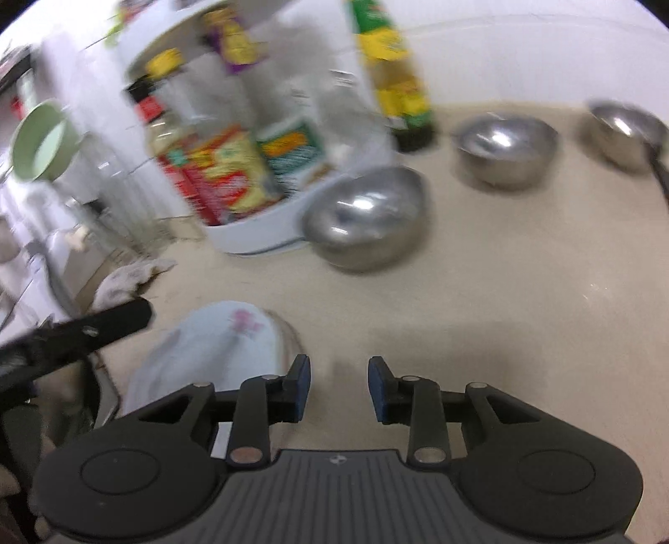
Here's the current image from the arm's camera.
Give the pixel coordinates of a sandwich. No sandwich in view, so I can't say.
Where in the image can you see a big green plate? I don't see any big green plate in this image.
What's the range from the camera to the pale blue plate, in cm? 20.4 cm.
Where in the image can you see a beige counter? (502, 293)
